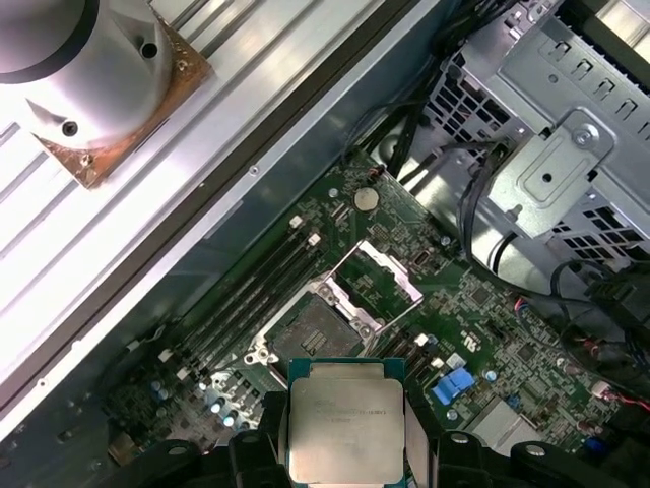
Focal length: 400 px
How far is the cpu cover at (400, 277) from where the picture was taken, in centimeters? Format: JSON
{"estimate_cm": 28.1}

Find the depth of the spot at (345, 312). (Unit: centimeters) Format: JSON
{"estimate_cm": 32.4}

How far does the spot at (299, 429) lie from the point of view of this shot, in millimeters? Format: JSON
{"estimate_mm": 149}

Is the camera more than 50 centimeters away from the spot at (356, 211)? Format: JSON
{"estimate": false}

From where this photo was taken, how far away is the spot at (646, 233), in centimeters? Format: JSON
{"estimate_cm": 25.4}

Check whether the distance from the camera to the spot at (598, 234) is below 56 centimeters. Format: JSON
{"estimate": true}

